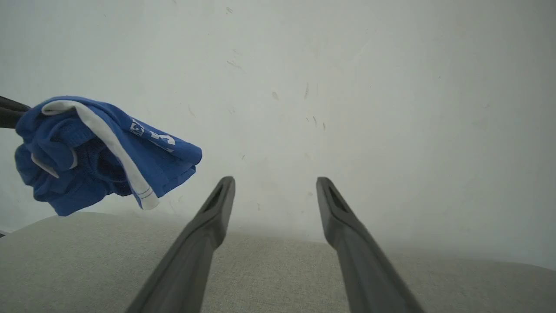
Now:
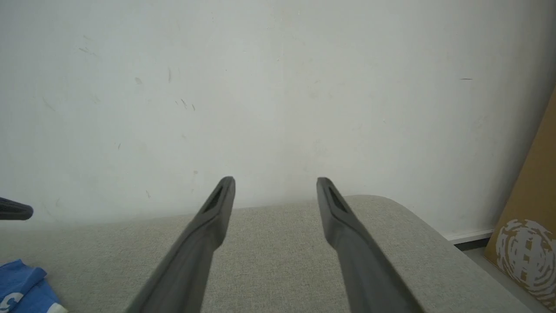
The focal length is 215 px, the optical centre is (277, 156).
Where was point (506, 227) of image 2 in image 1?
out of view
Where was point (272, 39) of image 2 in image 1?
[437, 52]
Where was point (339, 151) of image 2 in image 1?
[504, 201]
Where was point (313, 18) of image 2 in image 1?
[500, 26]
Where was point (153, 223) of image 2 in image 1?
[268, 246]
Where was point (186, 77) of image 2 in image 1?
[323, 94]
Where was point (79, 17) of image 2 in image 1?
[231, 31]
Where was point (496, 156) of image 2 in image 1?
out of view
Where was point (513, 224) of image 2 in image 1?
out of view
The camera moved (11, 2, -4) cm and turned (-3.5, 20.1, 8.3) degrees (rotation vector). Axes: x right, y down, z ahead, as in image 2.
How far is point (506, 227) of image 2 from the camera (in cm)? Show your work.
In image 1: out of view, so can't triangulate
Depth by eye ≈ 62.6 cm
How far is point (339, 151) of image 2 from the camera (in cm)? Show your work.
In image 1: (504, 201)
Lens distortion: too large to triangulate
Depth by eye ≈ 53.6 cm
